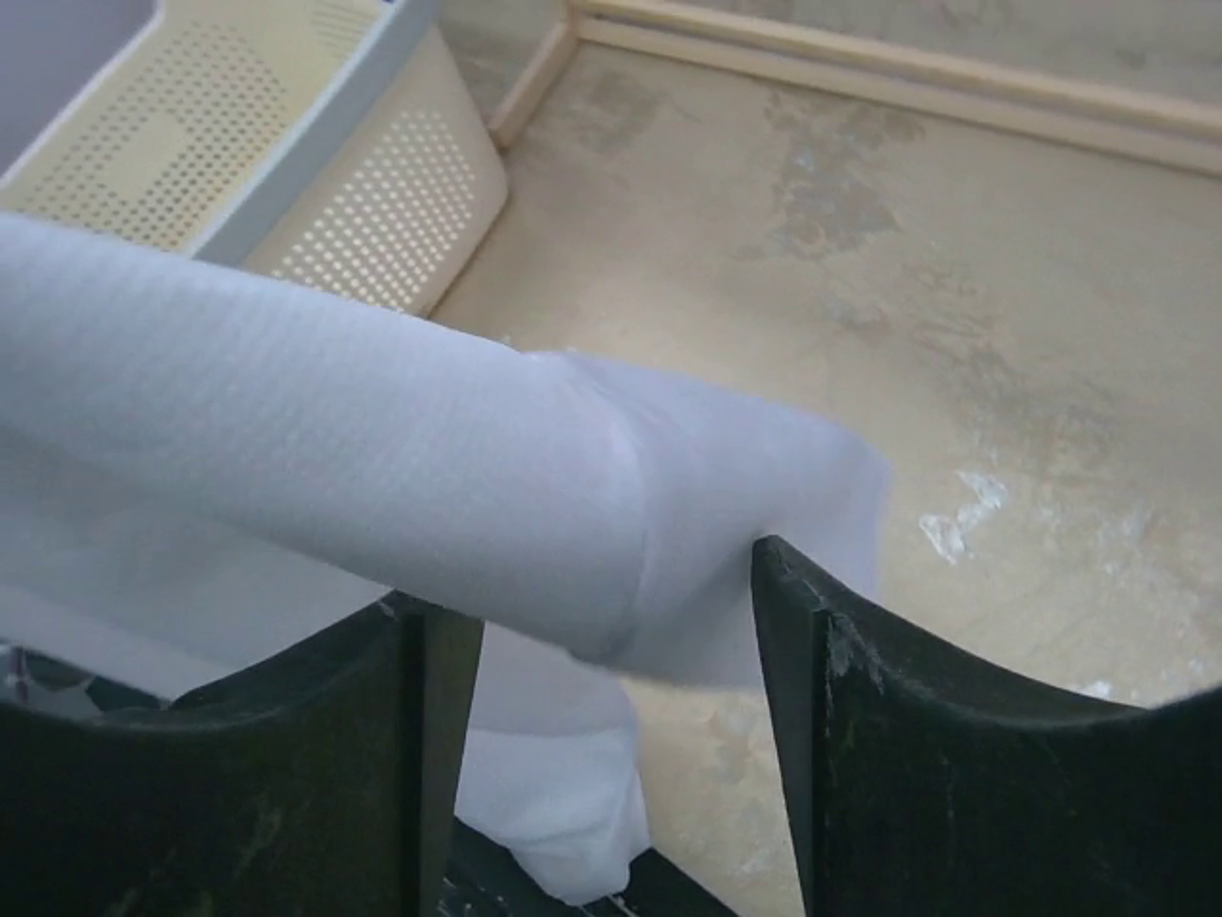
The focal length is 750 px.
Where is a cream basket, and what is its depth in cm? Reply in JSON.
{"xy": [298, 142], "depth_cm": 42.3}
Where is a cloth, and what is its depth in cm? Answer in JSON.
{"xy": [239, 453], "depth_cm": 10.2}
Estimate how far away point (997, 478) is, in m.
0.455
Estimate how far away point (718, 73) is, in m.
0.624
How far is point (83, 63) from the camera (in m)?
0.652
